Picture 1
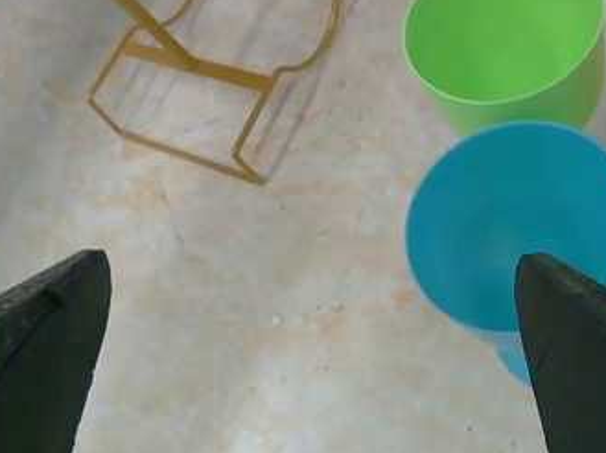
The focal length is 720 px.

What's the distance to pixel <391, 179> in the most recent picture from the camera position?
0.473 m.
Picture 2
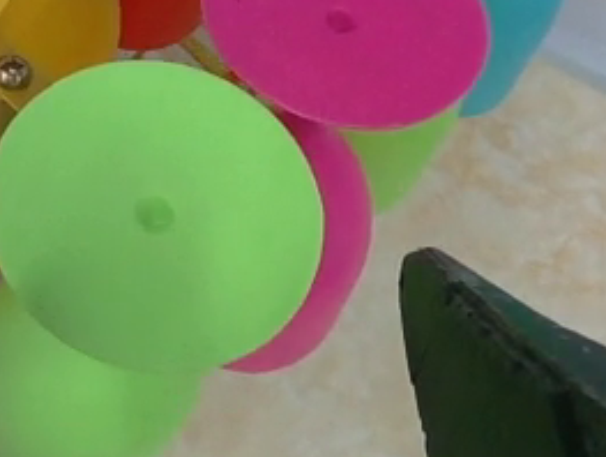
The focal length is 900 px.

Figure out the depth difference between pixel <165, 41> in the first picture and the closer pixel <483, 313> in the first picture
0.179 m.
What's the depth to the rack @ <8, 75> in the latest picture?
0.204 m.
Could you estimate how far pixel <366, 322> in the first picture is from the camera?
0.446 m.
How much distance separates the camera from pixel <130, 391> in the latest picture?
0.263 m.
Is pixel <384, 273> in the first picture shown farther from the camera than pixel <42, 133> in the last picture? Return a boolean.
True
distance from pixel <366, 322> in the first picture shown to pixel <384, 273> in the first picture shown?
0.033 m.
